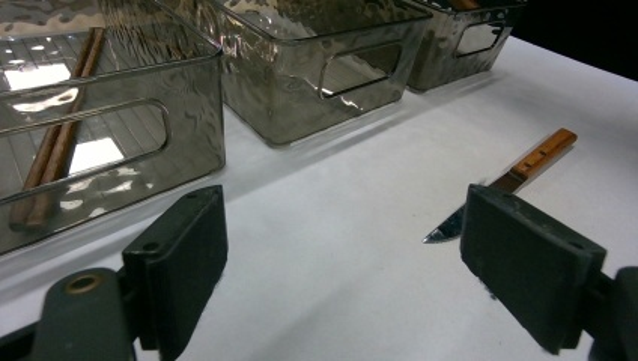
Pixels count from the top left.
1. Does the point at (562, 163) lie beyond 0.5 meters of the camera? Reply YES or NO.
NO
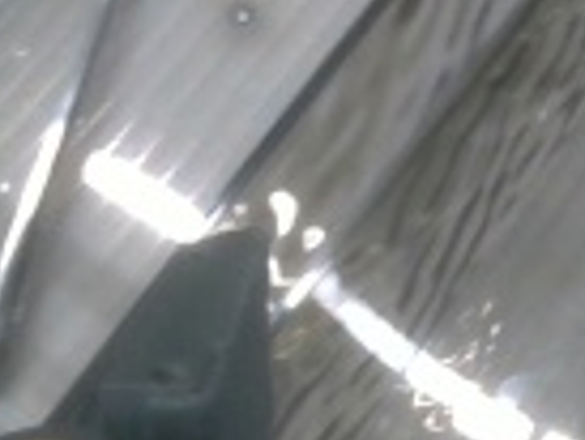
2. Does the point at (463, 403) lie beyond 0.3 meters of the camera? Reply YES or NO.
NO
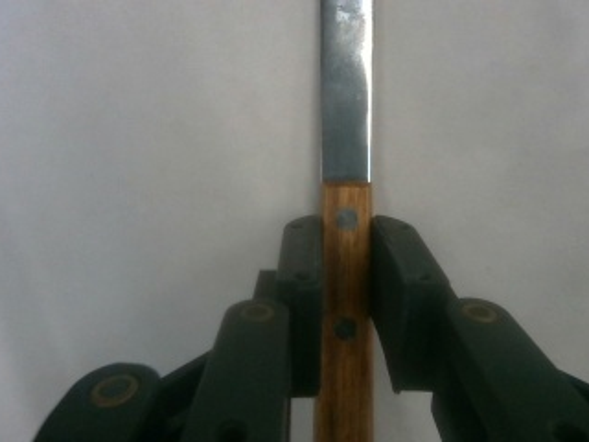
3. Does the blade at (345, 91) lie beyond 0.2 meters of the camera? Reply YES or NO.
NO
